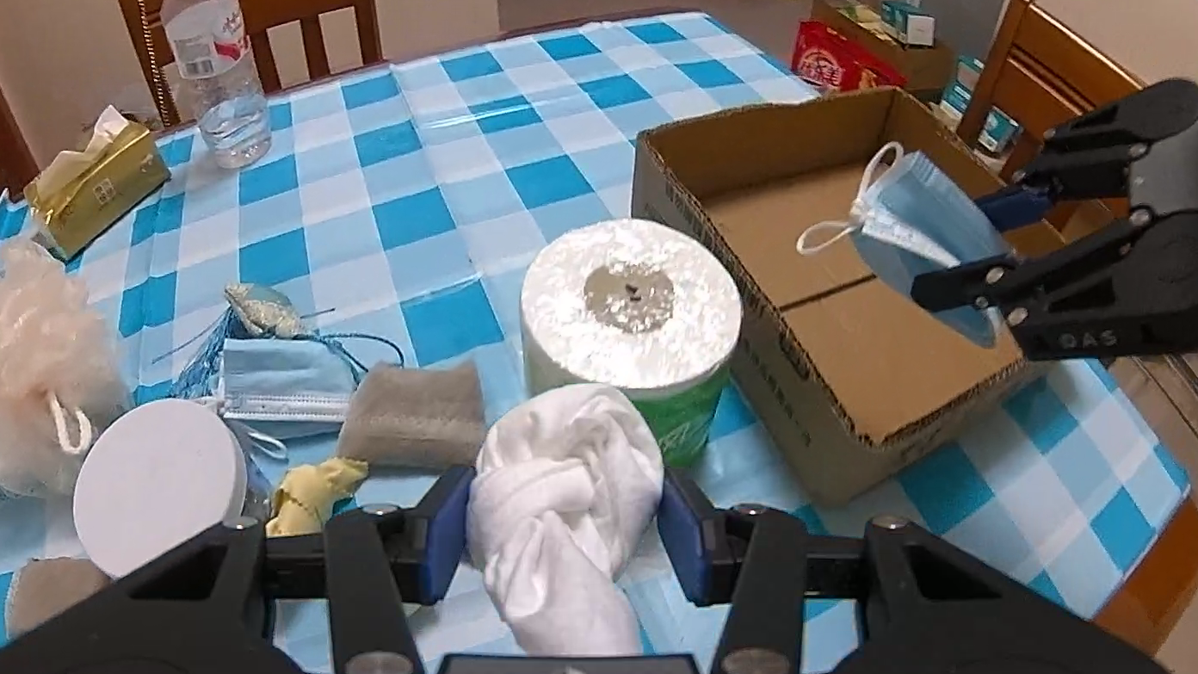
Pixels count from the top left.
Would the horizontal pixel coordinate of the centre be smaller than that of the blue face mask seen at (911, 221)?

Yes

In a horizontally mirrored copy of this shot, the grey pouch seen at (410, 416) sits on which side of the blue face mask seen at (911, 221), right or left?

Right

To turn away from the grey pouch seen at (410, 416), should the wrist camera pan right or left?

Right

